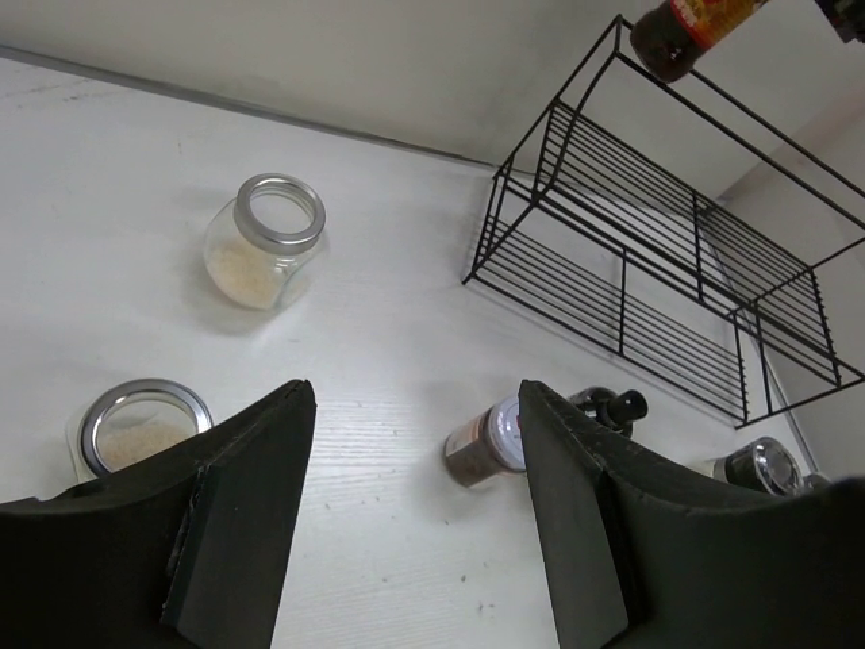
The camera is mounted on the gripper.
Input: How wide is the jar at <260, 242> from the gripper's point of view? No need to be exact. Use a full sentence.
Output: The true width of the jar at <260, 242> is 8 cm.
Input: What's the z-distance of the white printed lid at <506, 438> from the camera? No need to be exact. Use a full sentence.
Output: From the lens, the white printed lid at <506, 438> is about 41 cm away.
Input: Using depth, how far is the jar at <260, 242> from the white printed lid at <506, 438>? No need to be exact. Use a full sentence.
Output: Measured in 3D, the distance from the jar at <260, 242> to the white printed lid at <506, 438> is 24 cm.
